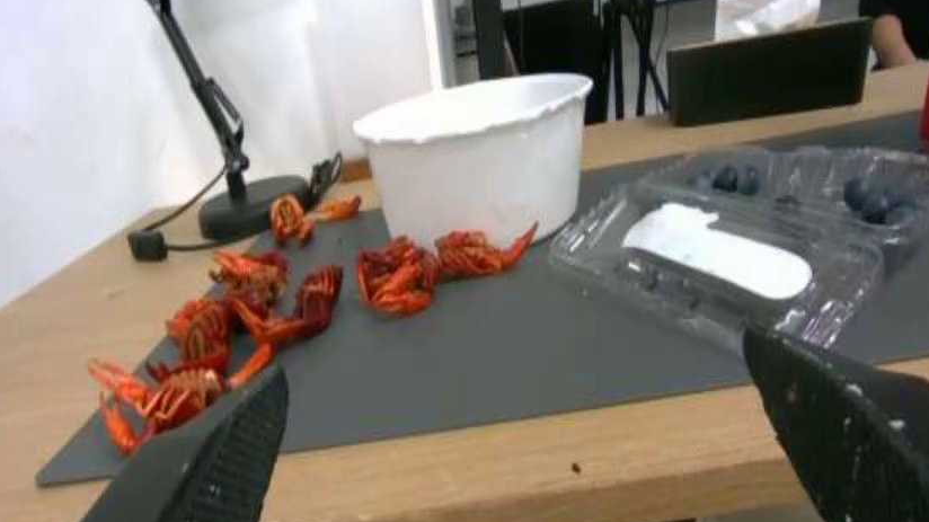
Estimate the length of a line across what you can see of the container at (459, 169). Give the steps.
Real span ≈ 18.1 cm
Opposite edges: (377, 186), (581, 146)
Apparent span = sqrt((581 - 377)^2 + (186 - 146)^2) = 208 px
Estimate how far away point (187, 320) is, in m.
0.43
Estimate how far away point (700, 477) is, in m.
0.25
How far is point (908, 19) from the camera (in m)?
1.66
